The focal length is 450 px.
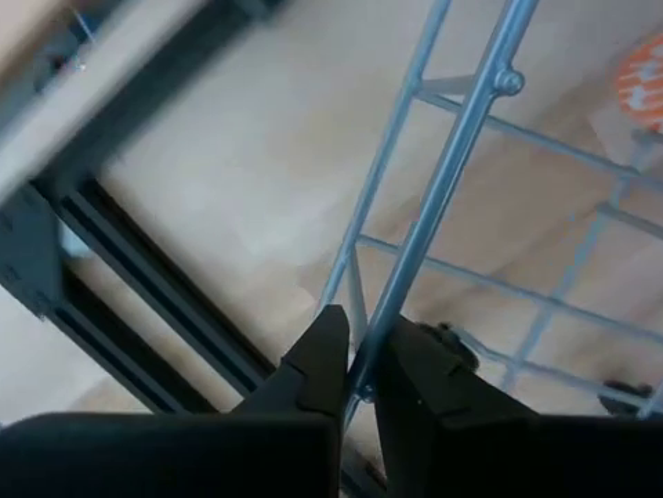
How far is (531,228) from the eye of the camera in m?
0.257

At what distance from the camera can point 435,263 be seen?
10.07 inches

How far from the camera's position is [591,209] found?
0.252 m

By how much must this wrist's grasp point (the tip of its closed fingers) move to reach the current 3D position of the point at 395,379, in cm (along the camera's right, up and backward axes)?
(0.5, -0.1, 3.6)

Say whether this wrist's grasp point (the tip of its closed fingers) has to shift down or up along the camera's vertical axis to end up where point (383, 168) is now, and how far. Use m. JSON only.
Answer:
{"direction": "up", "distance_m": 0.064}

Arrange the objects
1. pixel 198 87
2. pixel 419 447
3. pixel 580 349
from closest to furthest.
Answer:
1. pixel 419 447
2. pixel 198 87
3. pixel 580 349

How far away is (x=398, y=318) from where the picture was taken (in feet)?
0.315

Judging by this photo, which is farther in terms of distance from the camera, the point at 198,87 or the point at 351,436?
the point at 351,436

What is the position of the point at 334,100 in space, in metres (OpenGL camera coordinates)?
(0.002, 0.077, -0.234)

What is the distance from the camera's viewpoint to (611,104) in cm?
23.3

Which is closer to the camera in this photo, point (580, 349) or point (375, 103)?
point (375, 103)

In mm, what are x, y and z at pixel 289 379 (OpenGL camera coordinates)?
(-7, -20, -69)

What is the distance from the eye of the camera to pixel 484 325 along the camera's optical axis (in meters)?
0.278

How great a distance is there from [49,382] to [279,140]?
0.755ft

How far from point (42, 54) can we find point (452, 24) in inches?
8.97

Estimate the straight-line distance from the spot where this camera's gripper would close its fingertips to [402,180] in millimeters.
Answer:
154

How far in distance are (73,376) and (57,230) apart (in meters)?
0.116

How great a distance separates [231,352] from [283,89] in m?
0.155

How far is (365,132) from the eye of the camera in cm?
23.9

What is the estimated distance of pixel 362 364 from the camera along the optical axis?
89 mm

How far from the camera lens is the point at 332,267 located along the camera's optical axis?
0.264m

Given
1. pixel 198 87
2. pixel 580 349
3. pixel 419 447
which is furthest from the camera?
pixel 580 349

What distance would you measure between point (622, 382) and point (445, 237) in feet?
0.510

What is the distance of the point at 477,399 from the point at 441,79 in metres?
0.198

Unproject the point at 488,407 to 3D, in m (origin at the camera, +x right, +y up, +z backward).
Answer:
(0.021, -0.022, -0.061)

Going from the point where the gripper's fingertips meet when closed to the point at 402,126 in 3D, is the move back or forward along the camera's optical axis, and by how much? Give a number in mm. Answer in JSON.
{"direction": "forward", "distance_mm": 128}
